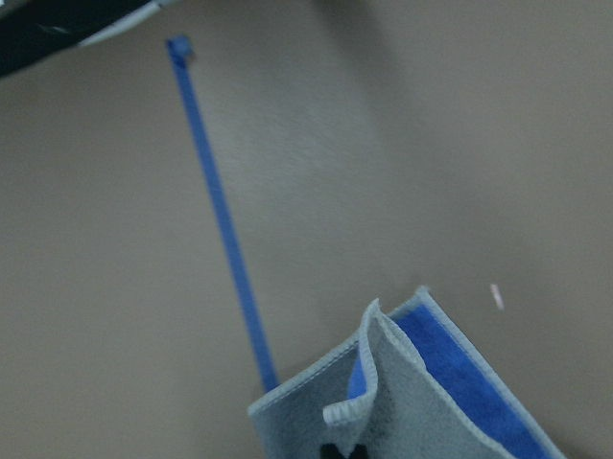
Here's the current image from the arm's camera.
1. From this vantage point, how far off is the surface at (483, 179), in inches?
12.9 in
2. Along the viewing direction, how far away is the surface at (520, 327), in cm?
30.0 cm
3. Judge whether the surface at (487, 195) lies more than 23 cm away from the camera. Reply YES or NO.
YES
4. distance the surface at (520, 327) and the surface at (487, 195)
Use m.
0.095 m
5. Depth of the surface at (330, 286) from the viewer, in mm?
343 mm
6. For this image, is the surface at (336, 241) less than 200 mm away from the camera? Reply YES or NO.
NO
